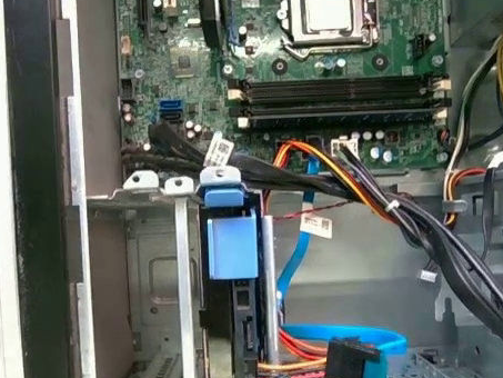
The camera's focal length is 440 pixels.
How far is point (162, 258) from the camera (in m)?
0.344
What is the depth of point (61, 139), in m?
0.176
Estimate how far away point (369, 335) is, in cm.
20.7
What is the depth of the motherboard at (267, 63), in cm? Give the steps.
Actual size ≈ 24.2 cm
Edge pixels: (120, 63), (445, 63)
Size in pixels = 445 - 120 = 325 px
Depth = focal length × actual size / size in pixels = 440 × 24.2 / 325 = 32.8 cm
